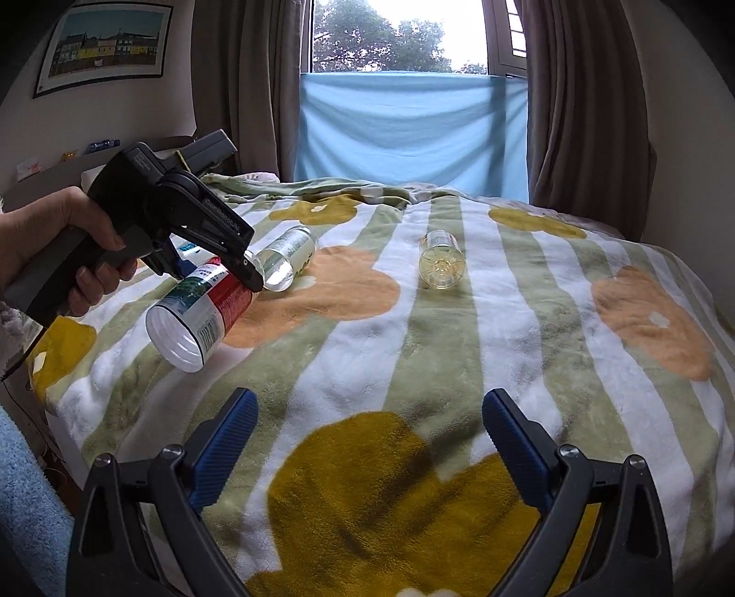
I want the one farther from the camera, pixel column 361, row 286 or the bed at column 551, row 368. pixel column 361, row 286
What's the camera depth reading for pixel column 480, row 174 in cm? 106.7
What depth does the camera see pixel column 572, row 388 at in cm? 19.1
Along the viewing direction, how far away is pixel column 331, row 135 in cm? 111.6
